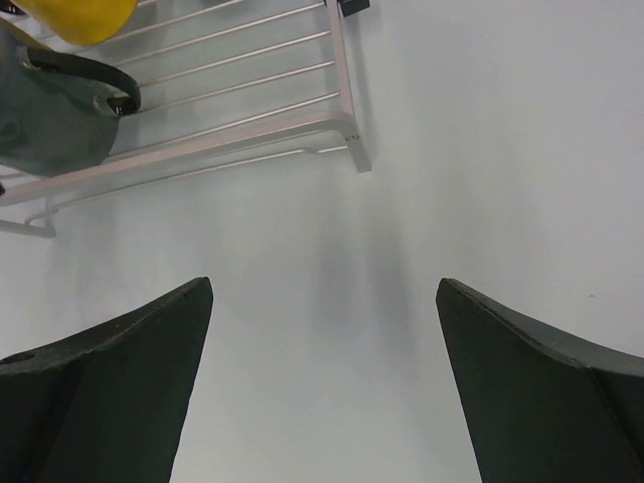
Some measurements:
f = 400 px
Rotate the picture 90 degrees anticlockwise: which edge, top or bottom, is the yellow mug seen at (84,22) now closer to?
Bottom
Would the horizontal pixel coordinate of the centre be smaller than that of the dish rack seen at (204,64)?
No
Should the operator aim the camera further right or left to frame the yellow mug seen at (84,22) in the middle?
Left
